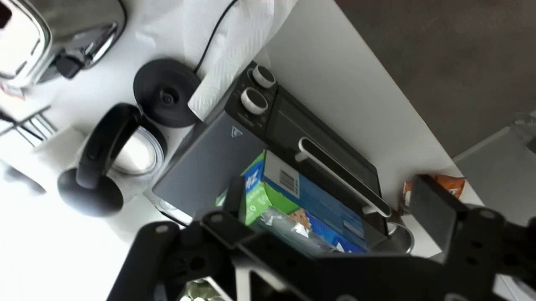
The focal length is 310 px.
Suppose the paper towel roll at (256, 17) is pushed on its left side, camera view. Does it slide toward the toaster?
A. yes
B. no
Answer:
B
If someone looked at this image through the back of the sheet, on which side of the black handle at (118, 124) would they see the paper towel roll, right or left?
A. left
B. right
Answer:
A
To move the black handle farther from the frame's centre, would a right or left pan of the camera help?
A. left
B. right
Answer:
B
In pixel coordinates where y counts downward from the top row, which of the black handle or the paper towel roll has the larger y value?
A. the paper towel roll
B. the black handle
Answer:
B
